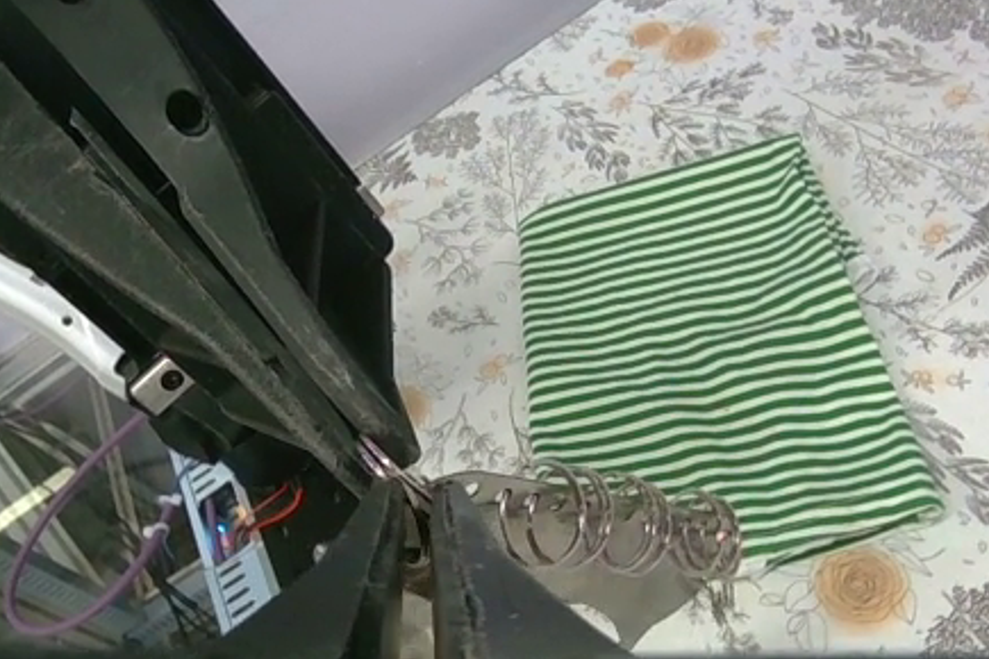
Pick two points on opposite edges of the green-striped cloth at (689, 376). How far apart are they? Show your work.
Physical size ≈ 18.8 cm
Edges: (533, 429), (863, 319)
Apparent size = sqrt((863 - 533)^2 + (429 - 319)^2) = 348 px
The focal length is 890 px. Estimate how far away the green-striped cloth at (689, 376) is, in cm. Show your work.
Distance from the camera = focal length * physical size / apparent size = 890 * 18.8 / 348 = 48.1 cm
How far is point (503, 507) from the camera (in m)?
0.17
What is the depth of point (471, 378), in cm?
57.8
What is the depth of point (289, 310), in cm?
16.4
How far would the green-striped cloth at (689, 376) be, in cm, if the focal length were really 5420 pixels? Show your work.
Distance from the camera = focal length * physical size / apparent size = 5420 * 18.8 / 348 = 292.8 cm
